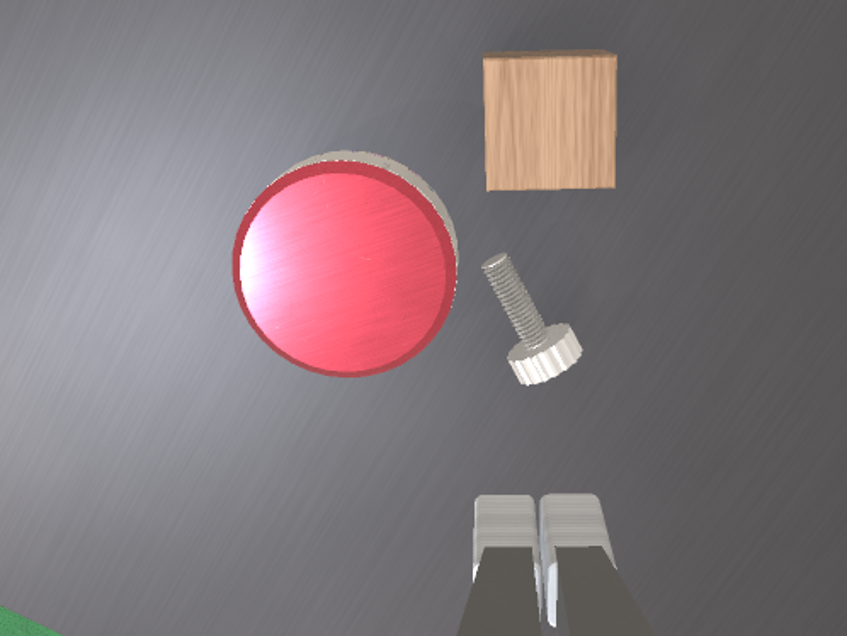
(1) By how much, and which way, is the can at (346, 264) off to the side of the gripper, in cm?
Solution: left 6.0
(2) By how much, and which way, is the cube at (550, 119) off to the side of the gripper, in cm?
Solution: right 1.5
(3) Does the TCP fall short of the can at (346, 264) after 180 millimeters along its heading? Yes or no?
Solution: Yes
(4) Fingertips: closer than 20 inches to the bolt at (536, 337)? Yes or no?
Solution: Yes
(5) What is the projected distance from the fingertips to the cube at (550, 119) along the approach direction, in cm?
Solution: 21.8
